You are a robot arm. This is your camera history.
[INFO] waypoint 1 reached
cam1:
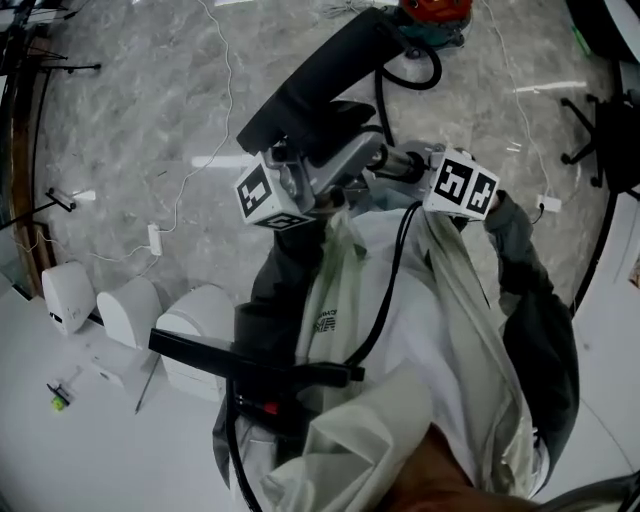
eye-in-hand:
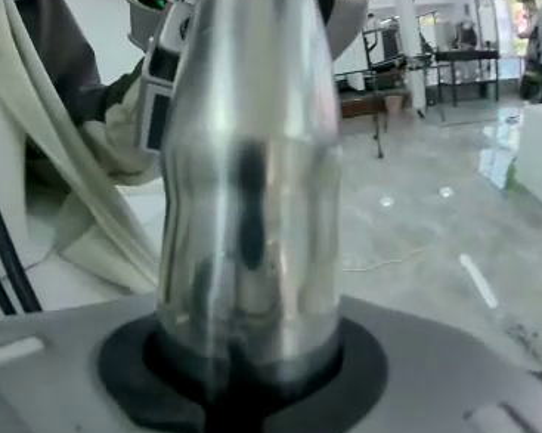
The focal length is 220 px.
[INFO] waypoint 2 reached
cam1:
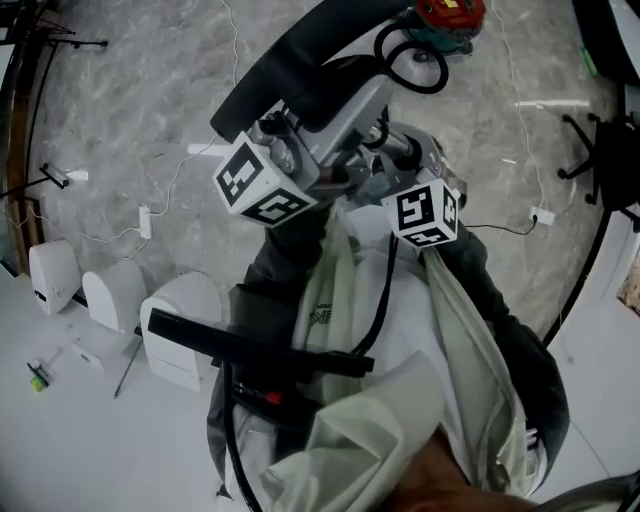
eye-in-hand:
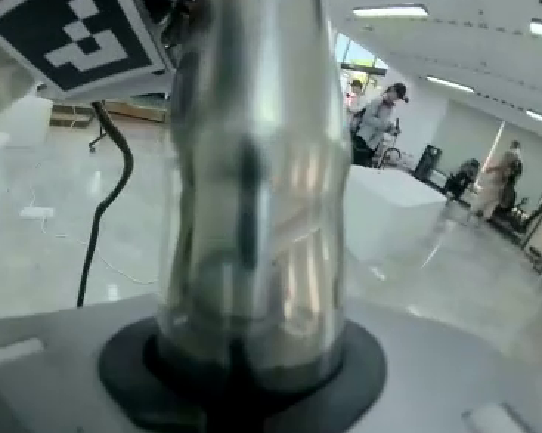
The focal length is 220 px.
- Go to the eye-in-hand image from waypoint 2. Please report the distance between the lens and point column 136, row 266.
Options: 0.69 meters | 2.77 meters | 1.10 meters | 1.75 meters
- 1.10 meters
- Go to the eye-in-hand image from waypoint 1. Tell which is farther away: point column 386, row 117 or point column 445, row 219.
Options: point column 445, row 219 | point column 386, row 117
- point column 386, row 117
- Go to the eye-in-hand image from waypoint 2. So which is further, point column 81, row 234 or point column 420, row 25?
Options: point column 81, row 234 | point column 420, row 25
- point column 420, row 25
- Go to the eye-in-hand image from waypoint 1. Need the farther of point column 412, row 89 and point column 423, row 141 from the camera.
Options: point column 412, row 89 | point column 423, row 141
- point column 412, row 89
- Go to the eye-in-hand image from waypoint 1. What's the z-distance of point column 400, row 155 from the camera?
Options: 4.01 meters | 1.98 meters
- 1.98 meters
